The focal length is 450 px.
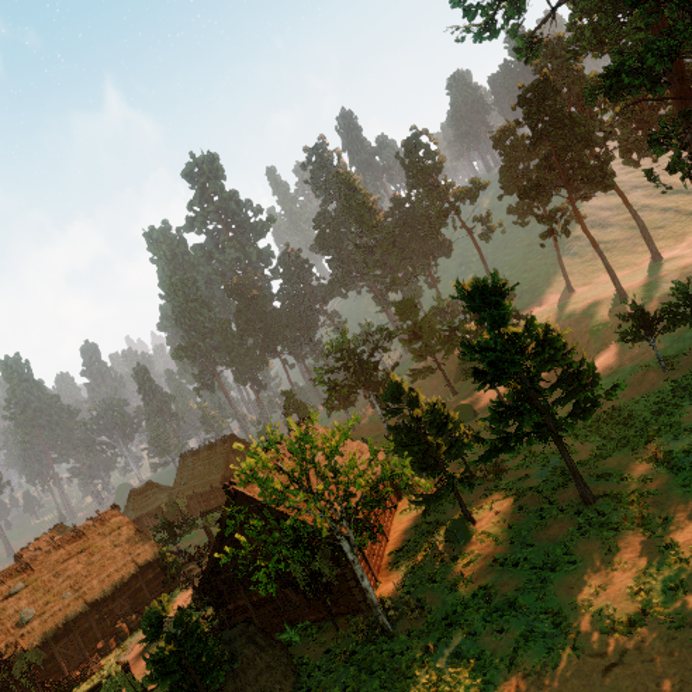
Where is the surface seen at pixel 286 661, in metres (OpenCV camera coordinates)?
(-2.57, 13.46, 18.89)

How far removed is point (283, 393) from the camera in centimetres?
6306

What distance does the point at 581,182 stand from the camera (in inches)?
1848

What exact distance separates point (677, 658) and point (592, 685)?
239cm

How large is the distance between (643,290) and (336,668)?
152 feet

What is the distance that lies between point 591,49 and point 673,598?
46880mm

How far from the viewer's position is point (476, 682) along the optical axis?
14.8 metres

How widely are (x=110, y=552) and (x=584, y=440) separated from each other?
35.1m

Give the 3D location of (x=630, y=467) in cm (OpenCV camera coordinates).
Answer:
(1335, 573, 2141)

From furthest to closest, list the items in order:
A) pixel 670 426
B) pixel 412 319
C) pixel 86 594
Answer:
pixel 412 319 → pixel 86 594 → pixel 670 426

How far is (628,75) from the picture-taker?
2678cm

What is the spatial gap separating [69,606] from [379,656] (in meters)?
24.2

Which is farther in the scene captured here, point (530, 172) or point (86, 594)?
point (530, 172)

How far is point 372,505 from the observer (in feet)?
59.5

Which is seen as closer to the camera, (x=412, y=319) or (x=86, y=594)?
(x=86, y=594)

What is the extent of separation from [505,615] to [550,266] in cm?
6784

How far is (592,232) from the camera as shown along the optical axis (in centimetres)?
7457

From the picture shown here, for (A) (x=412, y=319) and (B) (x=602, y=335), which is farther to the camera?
(A) (x=412, y=319)

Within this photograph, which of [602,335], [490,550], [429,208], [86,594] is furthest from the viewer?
[429,208]

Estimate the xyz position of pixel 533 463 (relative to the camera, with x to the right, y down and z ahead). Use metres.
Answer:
(11.73, 7.39, 28.42)

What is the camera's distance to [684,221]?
63.8m

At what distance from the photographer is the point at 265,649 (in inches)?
731

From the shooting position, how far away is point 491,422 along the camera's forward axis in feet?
61.6
